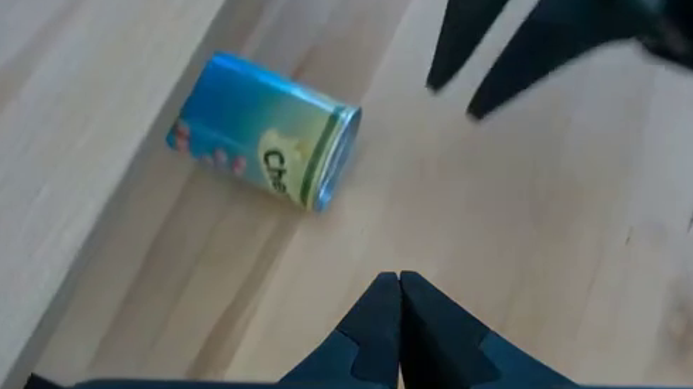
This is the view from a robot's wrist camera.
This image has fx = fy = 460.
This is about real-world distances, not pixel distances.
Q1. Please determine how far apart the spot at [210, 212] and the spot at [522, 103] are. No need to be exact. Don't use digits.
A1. Two hundred twenty-eight millimetres.

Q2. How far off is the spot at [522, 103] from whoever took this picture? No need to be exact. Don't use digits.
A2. Three hundred twenty-four millimetres.

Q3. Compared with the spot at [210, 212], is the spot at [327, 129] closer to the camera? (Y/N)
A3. Y.

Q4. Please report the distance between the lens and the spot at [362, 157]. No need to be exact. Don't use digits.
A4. Three hundred ten millimetres.

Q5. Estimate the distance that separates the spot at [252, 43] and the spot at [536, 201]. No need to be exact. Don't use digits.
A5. Two hundred twenty-seven millimetres.

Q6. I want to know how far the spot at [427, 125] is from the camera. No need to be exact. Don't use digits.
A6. Three hundred eighteen millimetres.

